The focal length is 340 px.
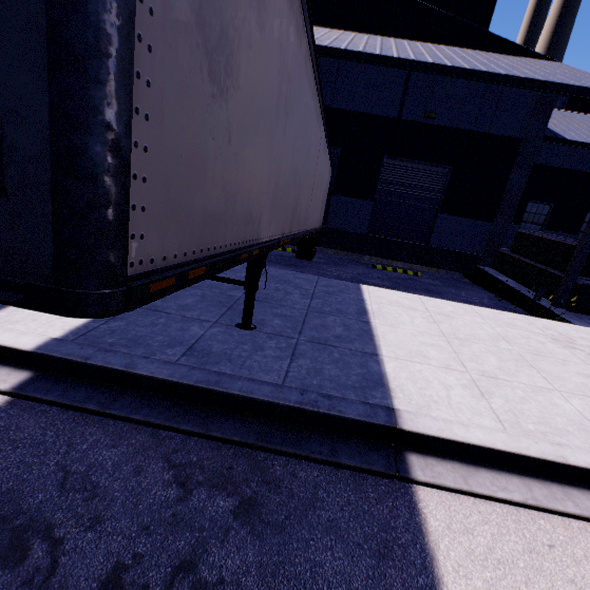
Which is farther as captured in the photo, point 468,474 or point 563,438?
point 563,438

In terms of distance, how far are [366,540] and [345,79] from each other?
1638cm

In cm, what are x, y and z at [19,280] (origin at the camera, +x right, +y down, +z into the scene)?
(-106, -5, 134)

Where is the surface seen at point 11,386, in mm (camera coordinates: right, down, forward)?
(-2796, 917, 3403)

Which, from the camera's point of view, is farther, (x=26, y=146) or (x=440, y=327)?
(x=440, y=327)

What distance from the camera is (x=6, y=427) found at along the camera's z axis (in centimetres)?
300

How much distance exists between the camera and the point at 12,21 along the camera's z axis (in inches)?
45.3

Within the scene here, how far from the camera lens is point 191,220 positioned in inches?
78.9

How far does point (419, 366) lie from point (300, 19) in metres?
4.41

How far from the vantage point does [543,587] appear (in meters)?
2.26

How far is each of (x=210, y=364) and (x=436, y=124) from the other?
1505 cm

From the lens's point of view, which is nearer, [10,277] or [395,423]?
[10,277]

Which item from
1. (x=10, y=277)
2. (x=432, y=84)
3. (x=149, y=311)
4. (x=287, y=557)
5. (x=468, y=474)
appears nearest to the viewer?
(x=10, y=277)

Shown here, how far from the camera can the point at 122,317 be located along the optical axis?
4.76 meters

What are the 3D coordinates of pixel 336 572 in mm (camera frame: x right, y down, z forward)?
(283, 1891, 2194)

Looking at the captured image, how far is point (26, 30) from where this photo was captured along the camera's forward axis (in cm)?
115

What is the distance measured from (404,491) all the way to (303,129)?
16.6 ft

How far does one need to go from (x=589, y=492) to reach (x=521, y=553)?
1.25 m

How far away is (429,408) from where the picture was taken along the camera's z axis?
12.2ft

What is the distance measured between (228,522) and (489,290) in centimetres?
1460

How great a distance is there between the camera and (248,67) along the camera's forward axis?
249 cm

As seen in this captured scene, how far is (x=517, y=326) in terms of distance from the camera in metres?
7.06

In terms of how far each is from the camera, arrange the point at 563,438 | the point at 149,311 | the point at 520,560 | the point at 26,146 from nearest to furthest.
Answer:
the point at 26,146, the point at 520,560, the point at 563,438, the point at 149,311
